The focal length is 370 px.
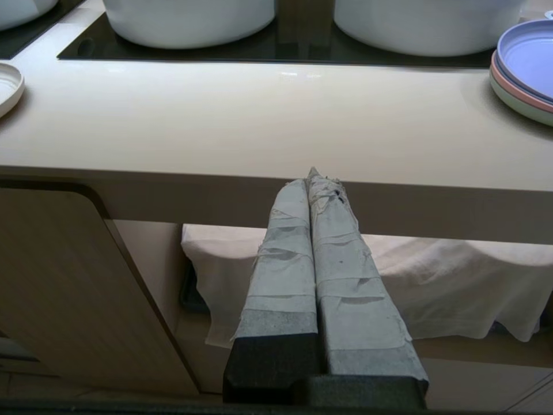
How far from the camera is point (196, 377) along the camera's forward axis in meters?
0.949

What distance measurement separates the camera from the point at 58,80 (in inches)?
22.31

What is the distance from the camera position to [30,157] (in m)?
0.438

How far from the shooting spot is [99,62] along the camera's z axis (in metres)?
0.607

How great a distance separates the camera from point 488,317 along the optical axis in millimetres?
710

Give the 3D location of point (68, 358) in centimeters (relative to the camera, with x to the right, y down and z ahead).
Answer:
(-52.1, 37.7, 91.6)

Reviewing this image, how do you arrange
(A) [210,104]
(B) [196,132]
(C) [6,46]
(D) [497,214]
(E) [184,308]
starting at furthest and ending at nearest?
(E) [184,308] → (C) [6,46] → (A) [210,104] → (B) [196,132] → (D) [497,214]

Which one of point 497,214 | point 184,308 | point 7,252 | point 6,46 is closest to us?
point 497,214

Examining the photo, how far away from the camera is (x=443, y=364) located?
77.0cm

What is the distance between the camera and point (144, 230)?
0.617 m

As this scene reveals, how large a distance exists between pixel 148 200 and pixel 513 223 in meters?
0.433

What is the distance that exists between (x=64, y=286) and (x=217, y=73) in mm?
449

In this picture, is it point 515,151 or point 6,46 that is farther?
point 6,46

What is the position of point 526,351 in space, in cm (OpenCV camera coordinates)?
(52.2, 30.0, 75.8)

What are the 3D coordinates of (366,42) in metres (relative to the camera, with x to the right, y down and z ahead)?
(0.151, -0.276, 0.617)

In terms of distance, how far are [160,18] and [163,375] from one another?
816mm

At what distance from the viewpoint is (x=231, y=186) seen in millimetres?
417

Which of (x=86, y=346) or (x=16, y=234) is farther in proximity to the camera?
(x=86, y=346)

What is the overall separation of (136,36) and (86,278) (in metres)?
0.416

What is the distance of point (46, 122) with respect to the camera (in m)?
0.490

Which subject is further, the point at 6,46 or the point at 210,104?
the point at 6,46

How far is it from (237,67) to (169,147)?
8.50 inches

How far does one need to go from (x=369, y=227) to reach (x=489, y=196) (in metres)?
0.133
